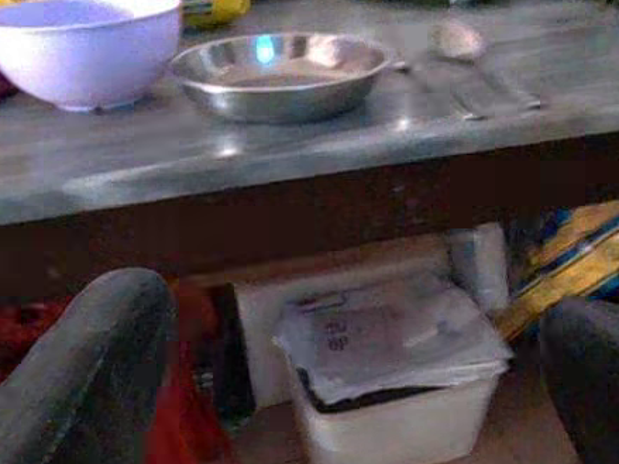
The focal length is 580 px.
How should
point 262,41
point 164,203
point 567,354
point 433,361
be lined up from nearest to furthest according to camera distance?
point 567,354 < point 164,203 < point 262,41 < point 433,361

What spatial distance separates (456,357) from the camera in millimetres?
834

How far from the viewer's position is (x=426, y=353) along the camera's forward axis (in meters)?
0.840

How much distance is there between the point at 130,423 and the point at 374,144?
0.299 m

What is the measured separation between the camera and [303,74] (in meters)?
0.456

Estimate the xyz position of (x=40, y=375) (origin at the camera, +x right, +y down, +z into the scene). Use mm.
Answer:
(-32, 17, 66)

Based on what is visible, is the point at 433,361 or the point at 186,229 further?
the point at 433,361

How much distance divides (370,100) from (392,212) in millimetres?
88

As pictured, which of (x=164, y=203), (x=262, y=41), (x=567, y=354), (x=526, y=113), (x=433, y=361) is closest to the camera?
(x=567, y=354)

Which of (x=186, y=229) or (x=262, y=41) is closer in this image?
(x=186, y=229)

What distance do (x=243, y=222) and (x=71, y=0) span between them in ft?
0.852

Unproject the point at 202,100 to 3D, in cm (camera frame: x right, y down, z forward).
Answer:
(-6.9, -8.4, 37.7)

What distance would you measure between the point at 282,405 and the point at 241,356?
148 millimetres

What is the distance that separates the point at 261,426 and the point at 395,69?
761mm

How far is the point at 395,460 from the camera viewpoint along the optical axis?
0.920 m

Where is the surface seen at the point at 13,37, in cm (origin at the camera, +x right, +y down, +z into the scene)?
(-18.5, -12.1, 36.9)

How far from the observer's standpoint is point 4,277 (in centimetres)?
33.7

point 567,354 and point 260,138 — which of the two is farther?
point 260,138

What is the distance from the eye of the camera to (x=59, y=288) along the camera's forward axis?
35.3 centimetres

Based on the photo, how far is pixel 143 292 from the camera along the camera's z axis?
3.53 inches

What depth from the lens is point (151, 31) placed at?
0.404 meters

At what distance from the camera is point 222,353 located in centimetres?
99.5

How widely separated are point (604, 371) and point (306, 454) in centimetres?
97.2
